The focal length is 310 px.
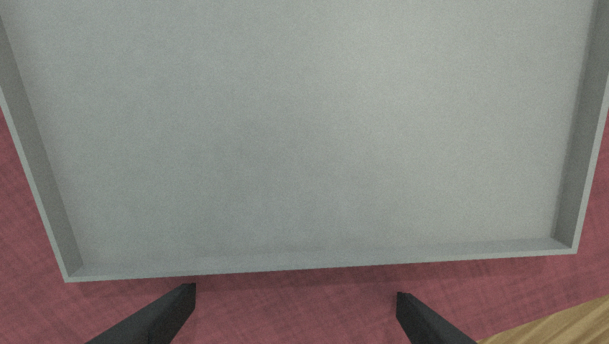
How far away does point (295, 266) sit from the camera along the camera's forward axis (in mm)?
120

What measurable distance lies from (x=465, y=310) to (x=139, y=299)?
146mm

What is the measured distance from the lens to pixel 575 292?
13.6 cm

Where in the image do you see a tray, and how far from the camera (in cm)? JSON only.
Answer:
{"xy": [304, 130], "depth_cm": 11.2}

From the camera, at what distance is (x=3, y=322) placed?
14.4cm

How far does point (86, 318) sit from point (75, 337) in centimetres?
1.4

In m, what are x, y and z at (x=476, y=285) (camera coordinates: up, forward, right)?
(-0.049, 0.135, 0.075)

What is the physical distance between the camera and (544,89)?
0.107 m

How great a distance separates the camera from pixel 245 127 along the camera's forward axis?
11.2 centimetres

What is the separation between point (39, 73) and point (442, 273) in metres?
0.171

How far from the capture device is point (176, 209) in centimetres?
12.2

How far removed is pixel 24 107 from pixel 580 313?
240mm

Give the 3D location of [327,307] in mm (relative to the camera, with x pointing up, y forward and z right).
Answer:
(-61, 140, 10)

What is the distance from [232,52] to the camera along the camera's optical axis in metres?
0.105

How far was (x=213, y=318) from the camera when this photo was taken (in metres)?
0.142
